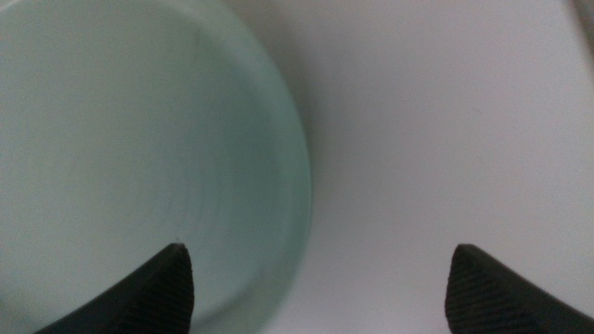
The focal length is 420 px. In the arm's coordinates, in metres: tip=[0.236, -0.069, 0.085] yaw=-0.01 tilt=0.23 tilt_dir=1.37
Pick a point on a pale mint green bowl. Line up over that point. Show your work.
Pale mint green bowl: pixel (139, 159)
Going straight down, the gripper lands at: (302, 222)
Gap right in the image ~ -0.073 m
Gap up in the image ~ 0.027 m
Image right, in the arm's axes = (cos(yaw), sin(yaw)) = (cos(-0.01), sin(-0.01)) = (1.000, -0.010)
Image up, in the arm's axes = (-sin(yaw), cos(yaw)) = (0.010, 1.000)
Move = gap right * image right + gap up * image up = -0.073 * (1.000, -0.010) + 0.027 * (0.010, 1.000) = (-0.073, 0.028) m
Target = tip + move = (0.236, -0.069) + (-0.073, 0.028) = (0.163, -0.041) m
Length of the move = sqrt((-0.073)**2 + 0.028**2) = 0.078 m
Lined up to begin with (within 0.02 m)? 0.078 >= 0.02, so no
